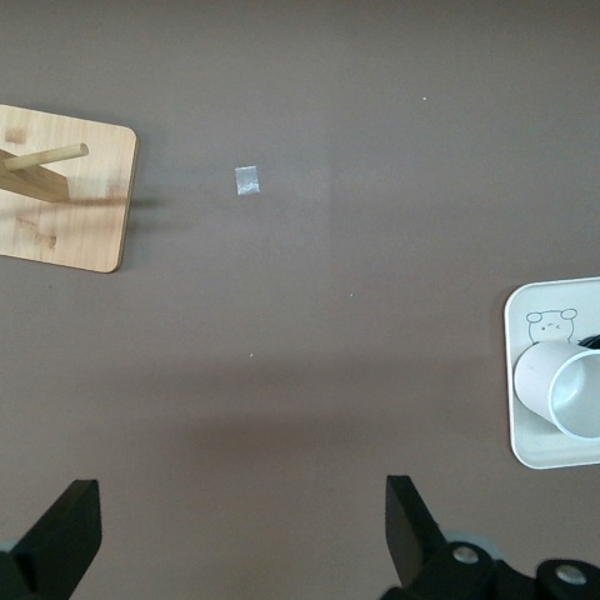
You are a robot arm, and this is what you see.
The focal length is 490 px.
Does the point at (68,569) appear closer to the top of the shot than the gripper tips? no
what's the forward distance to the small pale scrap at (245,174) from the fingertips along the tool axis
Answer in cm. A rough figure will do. 39
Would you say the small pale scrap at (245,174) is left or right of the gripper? left
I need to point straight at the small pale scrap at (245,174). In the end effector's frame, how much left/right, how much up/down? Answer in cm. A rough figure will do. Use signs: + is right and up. -2, 17
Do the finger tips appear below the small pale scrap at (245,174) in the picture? yes
